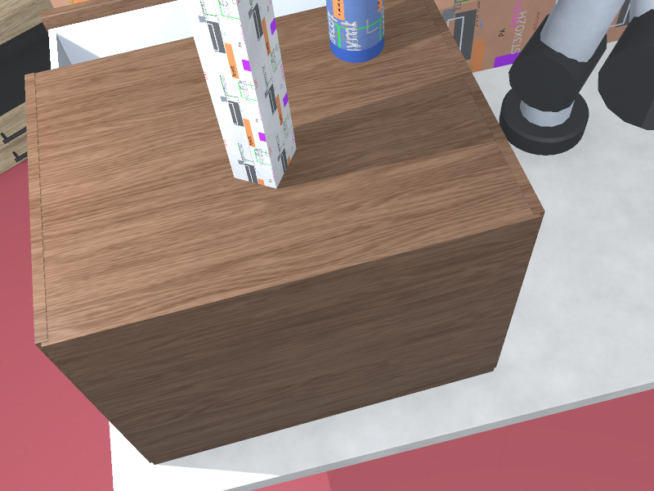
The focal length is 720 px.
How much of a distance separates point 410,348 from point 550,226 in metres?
0.328

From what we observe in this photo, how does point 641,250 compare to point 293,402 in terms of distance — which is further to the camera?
point 641,250

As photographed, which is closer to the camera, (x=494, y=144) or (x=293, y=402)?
(x=494, y=144)

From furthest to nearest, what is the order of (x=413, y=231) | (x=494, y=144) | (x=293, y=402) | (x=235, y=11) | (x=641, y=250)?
(x=641, y=250) > (x=293, y=402) > (x=494, y=144) > (x=413, y=231) > (x=235, y=11)

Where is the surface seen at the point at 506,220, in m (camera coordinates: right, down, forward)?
(0.144, -0.020, 0.581)

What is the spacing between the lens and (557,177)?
99.0 cm

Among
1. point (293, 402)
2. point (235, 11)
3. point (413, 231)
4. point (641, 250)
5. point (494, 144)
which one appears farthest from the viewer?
point (641, 250)

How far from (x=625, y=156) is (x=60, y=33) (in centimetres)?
74.2

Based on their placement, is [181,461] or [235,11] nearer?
[235,11]

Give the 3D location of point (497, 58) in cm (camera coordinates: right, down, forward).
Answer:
(32.9, -36.1, 140.0)

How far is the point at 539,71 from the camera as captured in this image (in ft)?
2.967

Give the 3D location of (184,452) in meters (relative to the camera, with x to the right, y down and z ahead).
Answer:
(-0.159, 0.231, 0.809)

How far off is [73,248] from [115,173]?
8.1 cm

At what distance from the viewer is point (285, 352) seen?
665 millimetres

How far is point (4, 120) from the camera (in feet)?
6.102

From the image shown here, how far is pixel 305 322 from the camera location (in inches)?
24.70

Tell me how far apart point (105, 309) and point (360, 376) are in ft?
0.973

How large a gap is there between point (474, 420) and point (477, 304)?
193mm

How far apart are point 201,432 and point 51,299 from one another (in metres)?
0.267

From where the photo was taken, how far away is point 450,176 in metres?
0.609

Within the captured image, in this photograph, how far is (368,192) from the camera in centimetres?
60.6

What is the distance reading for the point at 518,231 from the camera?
591 millimetres

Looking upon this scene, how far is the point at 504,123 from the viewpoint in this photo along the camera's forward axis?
1.014 metres
